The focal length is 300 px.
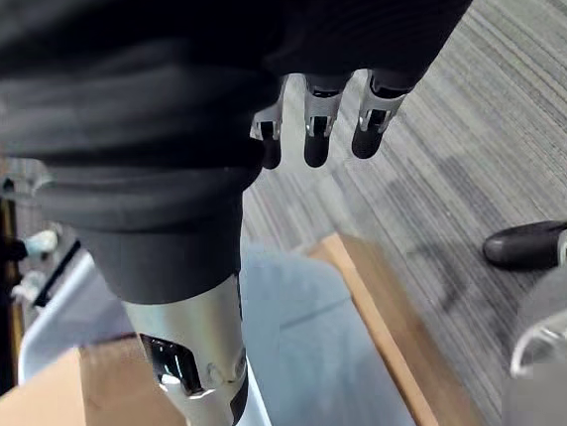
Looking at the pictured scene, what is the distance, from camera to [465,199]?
55.4 cm

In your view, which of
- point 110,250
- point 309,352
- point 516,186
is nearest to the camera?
point 110,250

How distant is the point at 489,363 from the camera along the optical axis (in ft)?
1.600

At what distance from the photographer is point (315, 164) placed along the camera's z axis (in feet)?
0.630

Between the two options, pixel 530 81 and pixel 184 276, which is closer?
pixel 184 276

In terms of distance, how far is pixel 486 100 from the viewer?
1.866 feet

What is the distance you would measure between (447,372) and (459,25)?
0.658m

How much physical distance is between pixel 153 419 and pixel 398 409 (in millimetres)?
350

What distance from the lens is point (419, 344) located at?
1.742 feet

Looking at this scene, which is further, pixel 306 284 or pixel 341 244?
pixel 341 244

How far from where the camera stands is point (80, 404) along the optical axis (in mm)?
185

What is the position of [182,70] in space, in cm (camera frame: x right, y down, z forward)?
(-1.5, -2.1, 4.4)

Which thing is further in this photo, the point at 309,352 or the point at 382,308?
the point at 382,308

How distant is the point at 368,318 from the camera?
0.509 meters

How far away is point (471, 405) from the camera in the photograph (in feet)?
1.603

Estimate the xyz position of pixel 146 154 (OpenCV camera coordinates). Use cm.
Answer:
(-2.3, -1.0, 4.9)

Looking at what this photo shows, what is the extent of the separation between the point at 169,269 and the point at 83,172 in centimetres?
2.3

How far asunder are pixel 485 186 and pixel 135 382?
0.596m

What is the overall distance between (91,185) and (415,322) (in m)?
0.612

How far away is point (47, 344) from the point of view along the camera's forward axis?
0.346 metres

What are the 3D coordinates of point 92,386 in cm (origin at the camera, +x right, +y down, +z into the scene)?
(-13.3, 12.1, 19.6)

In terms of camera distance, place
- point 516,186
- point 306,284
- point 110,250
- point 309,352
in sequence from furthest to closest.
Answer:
point 516,186
point 306,284
point 309,352
point 110,250

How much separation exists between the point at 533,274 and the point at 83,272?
2.050ft
